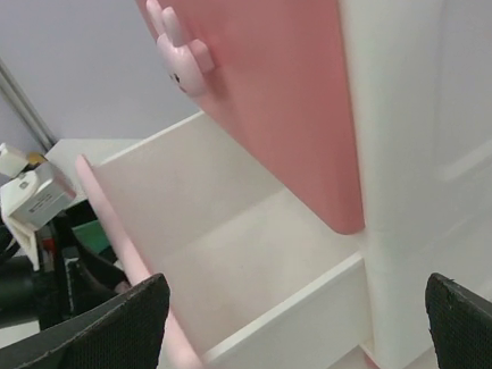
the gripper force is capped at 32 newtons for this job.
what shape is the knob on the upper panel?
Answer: it's rounded, with a couple of small bumps sticking out of it.
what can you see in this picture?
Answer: there's a small cabinet with drawers, a knob, dark gripper fingers, and some black and white hardware on the left.
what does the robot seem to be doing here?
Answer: opening or closing a drawer
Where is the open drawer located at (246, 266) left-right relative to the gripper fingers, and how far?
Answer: Left: 6.5 cm.
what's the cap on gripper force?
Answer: the gripper force is capped at 32 newtons.
